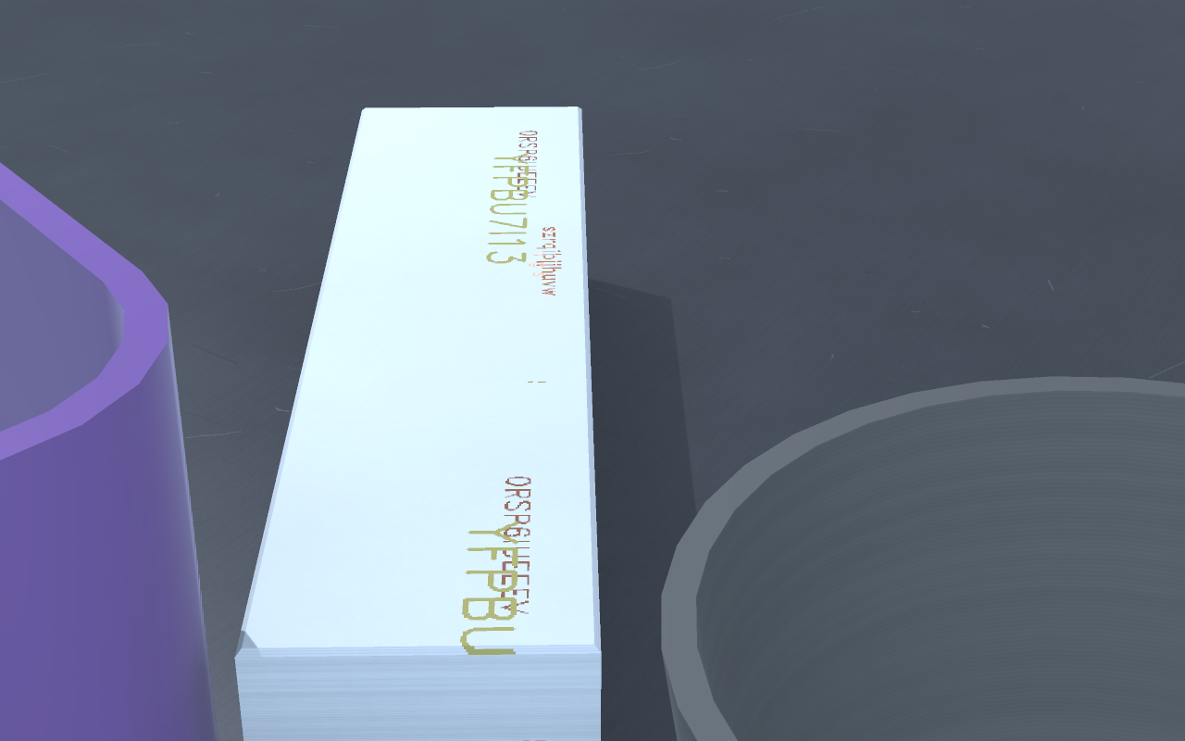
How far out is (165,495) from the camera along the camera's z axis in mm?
228

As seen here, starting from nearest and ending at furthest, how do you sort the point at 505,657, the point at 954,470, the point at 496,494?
1. the point at 954,470
2. the point at 505,657
3. the point at 496,494

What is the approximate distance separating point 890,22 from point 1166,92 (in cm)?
8.6

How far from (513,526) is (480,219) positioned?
0.10m

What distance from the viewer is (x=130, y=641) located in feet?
0.74

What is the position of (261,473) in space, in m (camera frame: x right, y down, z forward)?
(-0.059, 0.018, 0.349)

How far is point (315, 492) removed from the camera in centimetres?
27.1

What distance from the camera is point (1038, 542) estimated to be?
207 millimetres

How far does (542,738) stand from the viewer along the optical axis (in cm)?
24.7

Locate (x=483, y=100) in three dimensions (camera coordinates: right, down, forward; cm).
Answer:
(-2.8, -7.0, 51.0)

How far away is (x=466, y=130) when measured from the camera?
1.274ft

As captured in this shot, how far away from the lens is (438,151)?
379 mm

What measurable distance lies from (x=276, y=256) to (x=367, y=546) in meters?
0.18

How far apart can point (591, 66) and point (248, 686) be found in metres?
0.32

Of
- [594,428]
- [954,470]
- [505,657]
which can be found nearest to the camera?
[954,470]

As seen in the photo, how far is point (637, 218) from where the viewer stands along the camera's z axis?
0.45 meters

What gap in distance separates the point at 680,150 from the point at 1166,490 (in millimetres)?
287

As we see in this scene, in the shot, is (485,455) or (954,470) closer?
(954,470)

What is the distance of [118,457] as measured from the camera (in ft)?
0.71

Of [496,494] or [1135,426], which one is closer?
[1135,426]

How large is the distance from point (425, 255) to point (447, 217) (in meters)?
0.02

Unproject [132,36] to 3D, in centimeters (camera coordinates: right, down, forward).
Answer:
(-13.0, -9.4, 55.4)

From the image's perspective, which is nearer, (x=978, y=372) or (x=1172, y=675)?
(x=1172, y=675)
